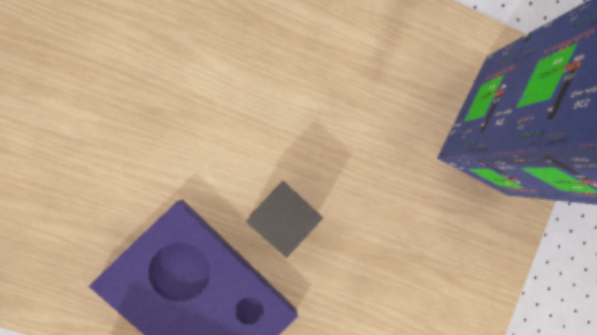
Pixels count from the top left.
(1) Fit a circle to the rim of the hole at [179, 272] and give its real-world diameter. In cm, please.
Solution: 3.8 cm.
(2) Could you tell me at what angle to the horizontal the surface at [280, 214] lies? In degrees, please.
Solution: 0°.
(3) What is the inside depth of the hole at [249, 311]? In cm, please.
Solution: 0.9 cm.
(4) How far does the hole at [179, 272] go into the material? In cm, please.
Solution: 0.9 cm.
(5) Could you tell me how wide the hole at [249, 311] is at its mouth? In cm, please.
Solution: 1.8 cm.
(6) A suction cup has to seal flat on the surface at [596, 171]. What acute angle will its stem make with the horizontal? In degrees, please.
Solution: 0°.
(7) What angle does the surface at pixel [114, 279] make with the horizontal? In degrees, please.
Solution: 0°.
